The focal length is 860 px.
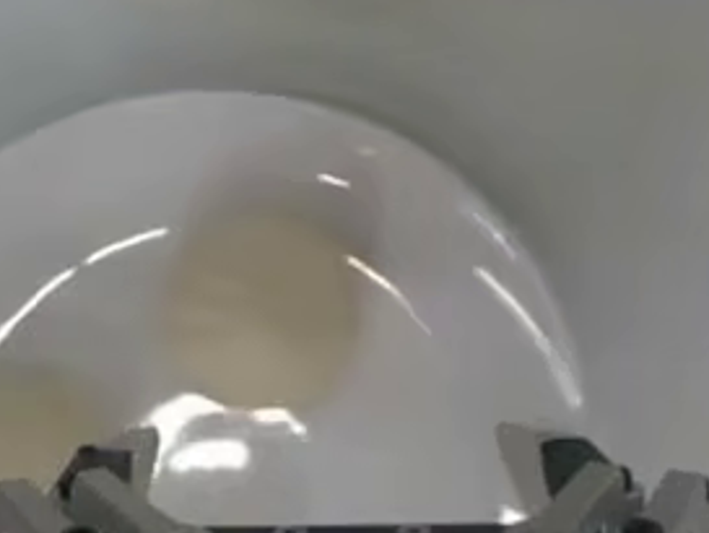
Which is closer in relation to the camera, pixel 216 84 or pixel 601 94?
pixel 216 84

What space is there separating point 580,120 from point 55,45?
8.87 inches

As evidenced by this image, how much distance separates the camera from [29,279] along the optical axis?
1.025 ft

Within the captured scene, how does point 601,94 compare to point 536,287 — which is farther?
point 601,94

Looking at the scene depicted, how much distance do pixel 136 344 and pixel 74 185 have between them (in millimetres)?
66

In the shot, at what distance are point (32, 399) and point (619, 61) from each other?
289 millimetres

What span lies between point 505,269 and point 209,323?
0.121 metres

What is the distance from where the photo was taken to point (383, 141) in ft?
1.090

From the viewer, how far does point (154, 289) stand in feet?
1.082

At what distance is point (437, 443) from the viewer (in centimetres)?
36.6

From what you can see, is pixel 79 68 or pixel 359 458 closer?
pixel 79 68

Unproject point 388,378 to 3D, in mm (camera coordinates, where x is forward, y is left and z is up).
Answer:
(359, -13, -46)

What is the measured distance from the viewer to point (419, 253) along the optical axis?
1.147ft

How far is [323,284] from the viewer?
34.8cm

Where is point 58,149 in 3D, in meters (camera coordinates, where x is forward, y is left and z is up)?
(0.300, 0.107, 0.042)

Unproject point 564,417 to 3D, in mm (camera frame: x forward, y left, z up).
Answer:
(366, -87, -63)

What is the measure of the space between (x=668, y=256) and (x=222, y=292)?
207 millimetres

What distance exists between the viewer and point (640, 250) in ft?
1.304

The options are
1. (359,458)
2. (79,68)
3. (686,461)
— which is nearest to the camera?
(79,68)

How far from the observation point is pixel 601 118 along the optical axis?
389 millimetres

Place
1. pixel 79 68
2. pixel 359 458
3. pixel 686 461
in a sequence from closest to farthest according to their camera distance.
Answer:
pixel 79 68 < pixel 359 458 < pixel 686 461

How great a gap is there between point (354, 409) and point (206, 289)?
0.261 feet

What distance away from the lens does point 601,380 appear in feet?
1.293
